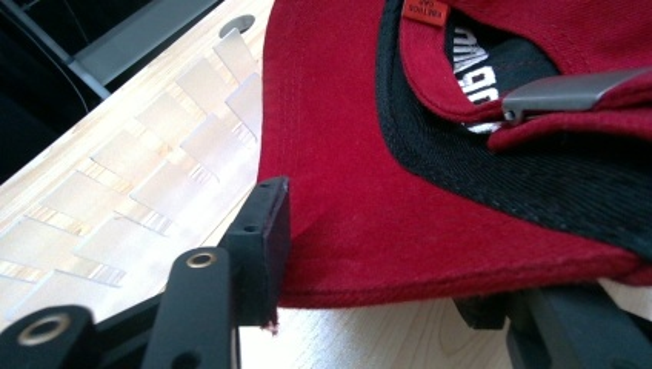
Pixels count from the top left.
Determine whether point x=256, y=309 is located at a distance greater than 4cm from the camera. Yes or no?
yes
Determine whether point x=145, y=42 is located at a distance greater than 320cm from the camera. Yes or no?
no
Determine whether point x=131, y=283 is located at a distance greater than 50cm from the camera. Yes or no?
no
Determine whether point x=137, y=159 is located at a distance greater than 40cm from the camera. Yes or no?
no
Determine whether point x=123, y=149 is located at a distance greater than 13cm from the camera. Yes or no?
yes
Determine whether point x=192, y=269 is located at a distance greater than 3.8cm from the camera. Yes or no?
yes
